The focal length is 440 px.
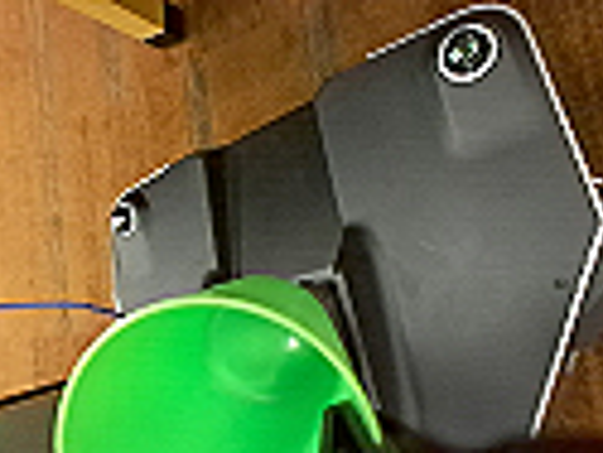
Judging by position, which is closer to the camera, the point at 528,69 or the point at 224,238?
the point at 528,69

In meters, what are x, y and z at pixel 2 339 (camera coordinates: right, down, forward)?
(-0.960, 0.365, 1.378)

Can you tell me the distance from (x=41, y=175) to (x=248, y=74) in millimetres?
791

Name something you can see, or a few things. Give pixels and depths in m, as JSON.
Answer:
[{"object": "bright green bowl", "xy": [214, 373], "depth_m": 0.167}]

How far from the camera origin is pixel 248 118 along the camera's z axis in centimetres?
90.9

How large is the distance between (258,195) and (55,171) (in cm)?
93.1

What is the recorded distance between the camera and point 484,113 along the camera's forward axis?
0.424 metres

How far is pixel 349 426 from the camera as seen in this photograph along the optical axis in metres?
0.115

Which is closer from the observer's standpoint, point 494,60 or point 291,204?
point 494,60

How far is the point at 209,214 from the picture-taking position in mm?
605

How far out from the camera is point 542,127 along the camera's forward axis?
39.7 cm

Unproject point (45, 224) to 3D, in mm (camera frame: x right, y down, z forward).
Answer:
(-759, -7, 1278)

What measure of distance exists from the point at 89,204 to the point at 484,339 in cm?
108.6

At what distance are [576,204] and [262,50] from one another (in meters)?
0.696

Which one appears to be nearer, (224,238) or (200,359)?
(200,359)

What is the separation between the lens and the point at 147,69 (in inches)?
42.07

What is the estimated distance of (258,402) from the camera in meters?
0.169

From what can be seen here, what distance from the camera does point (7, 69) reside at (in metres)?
1.408
